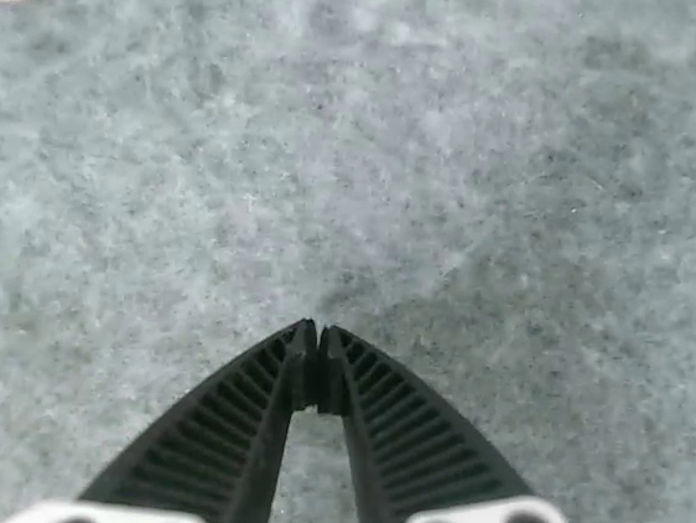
Give the depth of pixel (x=207, y=188) relative to the camera.
Answer: 5.7 inches
Pixel (x=467, y=180) is how far from the camera?
Answer: 5.6 inches
Not the pixel distance, the real one: how far is pixel (x=684, y=8) from pixel (x=367, y=86)?
Answer: 3.3 inches
Give me the depth of pixel (x=367, y=86).
Answer: 5.7 inches
Pixel (x=3, y=274) closer than 9 inches to the lens?
Answer: yes
how far apart pixel (x=3, y=274) and pixel (x=632, y=405)
Answer: 6.4 inches
Judging from the image, how far is pixel (x=467, y=180) from pixel (x=207, y=188)?
Answer: 2.6 inches
Depth of pixel (x=632, y=405) from the viewer?
Answer: 5.5 inches
